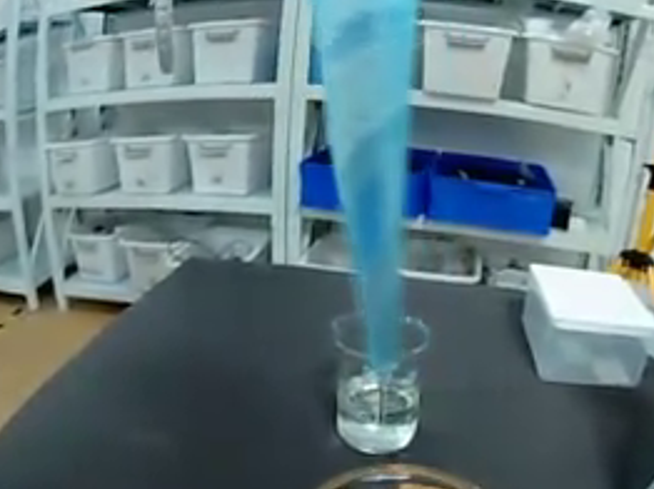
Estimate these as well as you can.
Looking at this photo, what's the depth of the spot at pixel (188, 425)? A rough figure will do.
375 mm
i need the depth for the spot at pixel (278, 18)
A rough figure will do.
2128 mm
Please report the distance between the lens and the spot at pixel (263, 367). A rough figure will do.
452 mm
